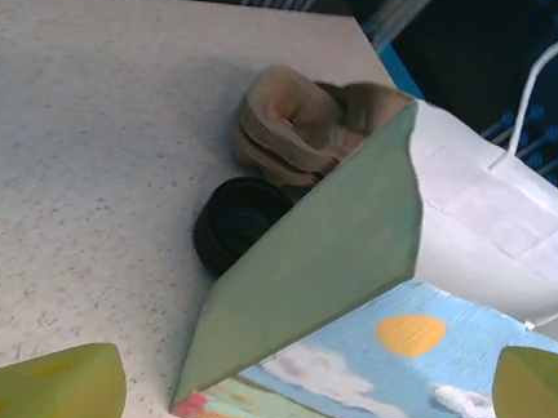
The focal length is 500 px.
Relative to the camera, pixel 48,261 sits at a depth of 390 mm.
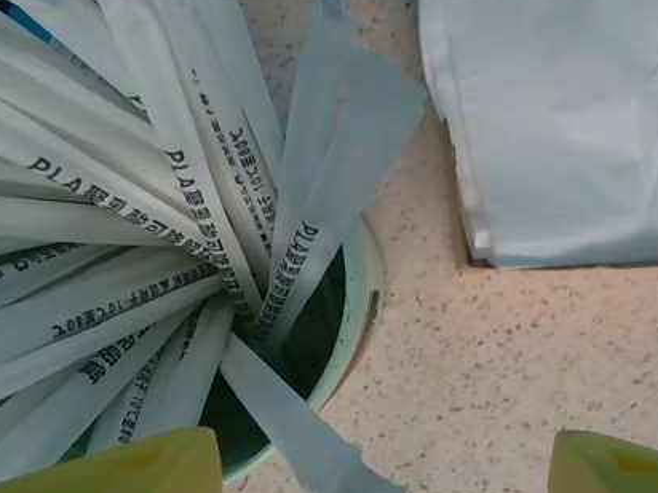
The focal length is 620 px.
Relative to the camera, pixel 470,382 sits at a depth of 289 mm.
